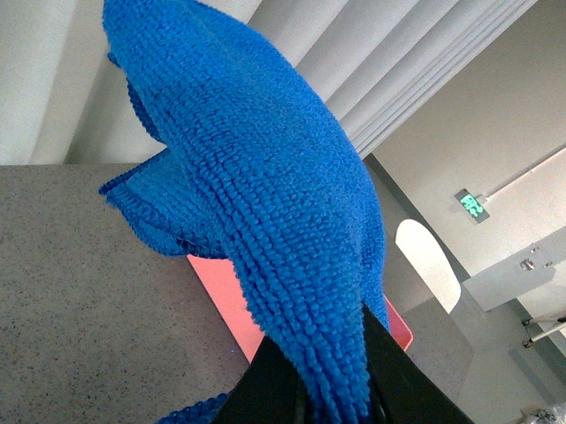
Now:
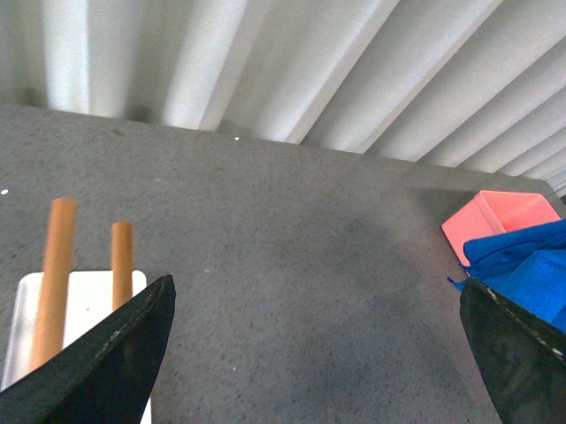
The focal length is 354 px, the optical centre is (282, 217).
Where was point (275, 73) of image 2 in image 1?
out of view
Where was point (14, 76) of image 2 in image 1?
out of view
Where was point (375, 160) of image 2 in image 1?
[73, 174]
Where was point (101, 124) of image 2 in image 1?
out of view
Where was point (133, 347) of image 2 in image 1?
on the gripper
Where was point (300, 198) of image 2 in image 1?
out of view
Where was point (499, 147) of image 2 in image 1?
hidden
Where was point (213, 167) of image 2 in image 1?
out of view
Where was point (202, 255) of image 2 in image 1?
out of view
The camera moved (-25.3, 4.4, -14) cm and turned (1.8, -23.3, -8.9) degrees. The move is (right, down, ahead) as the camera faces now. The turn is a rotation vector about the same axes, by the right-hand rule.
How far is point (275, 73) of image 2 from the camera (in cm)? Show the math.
Match in image 1: out of view, so can't triangulate
Depth ≈ 51.1 cm
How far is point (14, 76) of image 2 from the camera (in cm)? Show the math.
Match in image 1: out of view, so can't triangulate
Depth ≈ 42.2 cm
